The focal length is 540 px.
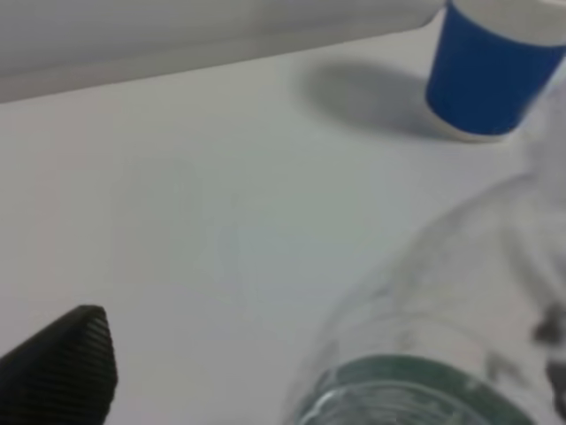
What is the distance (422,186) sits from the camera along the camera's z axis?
1.166ft

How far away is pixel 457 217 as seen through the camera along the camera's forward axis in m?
0.340

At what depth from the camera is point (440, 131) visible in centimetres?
40.2

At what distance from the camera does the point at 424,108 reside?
419mm

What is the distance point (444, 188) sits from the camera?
35.8 cm

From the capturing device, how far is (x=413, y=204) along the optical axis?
34.2 centimetres

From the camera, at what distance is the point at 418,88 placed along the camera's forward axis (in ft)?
1.432
